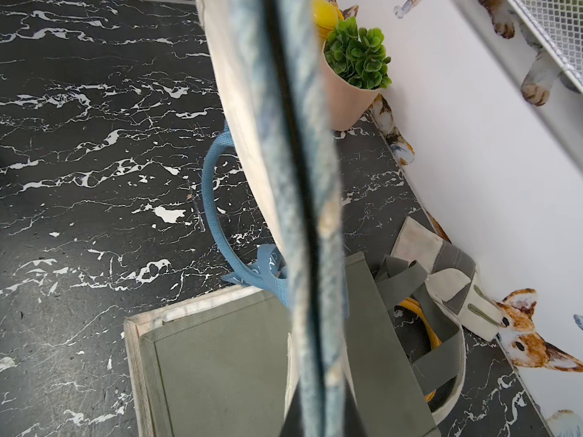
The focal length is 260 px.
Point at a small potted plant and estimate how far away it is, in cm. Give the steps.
Pixel: (354, 52)
Opposite edges: (324, 76), (387, 68)
Span in the image = sqrt((387 - 324)**2 + (76 - 68)**2) = 64 px
Actual span ~ 11.3 cm
Depth = focal length * actual span / span in the image = 260 * 11.3 / 64 = 45.9 cm
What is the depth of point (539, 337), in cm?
47.6
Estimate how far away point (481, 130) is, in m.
0.467
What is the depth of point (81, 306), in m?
0.314
